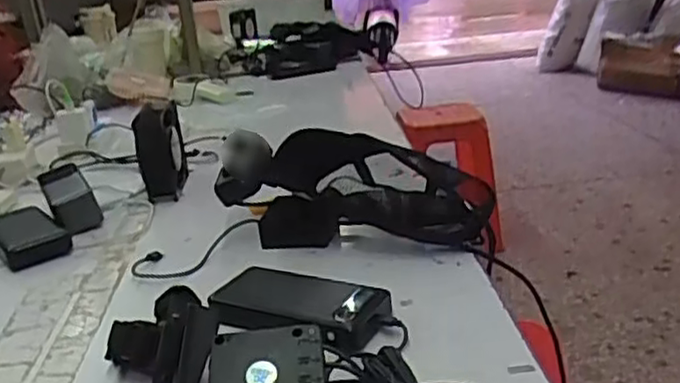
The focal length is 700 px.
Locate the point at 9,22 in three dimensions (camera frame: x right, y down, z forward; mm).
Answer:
(-840, -429, 1777)

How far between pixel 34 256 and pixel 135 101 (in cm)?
96.6

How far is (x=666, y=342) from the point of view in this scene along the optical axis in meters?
1.775

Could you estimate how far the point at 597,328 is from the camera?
6.113 ft

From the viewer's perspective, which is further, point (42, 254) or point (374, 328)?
point (42, 254)

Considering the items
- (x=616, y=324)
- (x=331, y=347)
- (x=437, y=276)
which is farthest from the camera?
(x=616, y=324)

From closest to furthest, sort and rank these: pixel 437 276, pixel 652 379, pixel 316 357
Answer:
1. pixel 316 357
2. pixel 437 276
3. pixel 652 379

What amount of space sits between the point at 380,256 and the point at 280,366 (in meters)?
0.296

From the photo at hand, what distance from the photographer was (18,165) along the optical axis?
1.183m

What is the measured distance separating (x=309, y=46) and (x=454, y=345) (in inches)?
57.43

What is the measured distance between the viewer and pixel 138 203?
996mm

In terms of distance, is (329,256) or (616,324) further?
(616,324)

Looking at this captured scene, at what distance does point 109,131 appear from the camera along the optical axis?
1344mm

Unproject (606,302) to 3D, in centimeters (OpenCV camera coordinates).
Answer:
(74.7, 31.1, 196.0)

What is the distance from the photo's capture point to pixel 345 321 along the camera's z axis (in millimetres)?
572

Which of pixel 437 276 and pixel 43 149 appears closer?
pixel 437 276

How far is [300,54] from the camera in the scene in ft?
6.415

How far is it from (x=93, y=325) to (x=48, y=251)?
0.200 meters

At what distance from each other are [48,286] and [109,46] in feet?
5.278

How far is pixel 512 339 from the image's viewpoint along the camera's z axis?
0.565 metres

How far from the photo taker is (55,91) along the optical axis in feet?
4.269

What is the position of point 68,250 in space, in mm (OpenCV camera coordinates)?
(-327, 71, 844)

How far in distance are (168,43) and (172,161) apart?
1.329 metres
